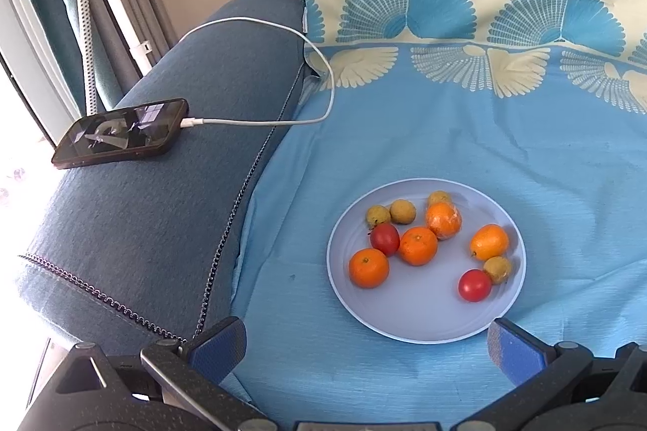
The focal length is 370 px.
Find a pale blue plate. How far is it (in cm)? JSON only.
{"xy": [420, 322], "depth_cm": 32.7}
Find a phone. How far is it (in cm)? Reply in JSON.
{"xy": [122, 131], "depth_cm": 29.5}
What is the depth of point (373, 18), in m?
0.59
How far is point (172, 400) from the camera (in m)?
0.07
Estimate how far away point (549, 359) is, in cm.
9.1
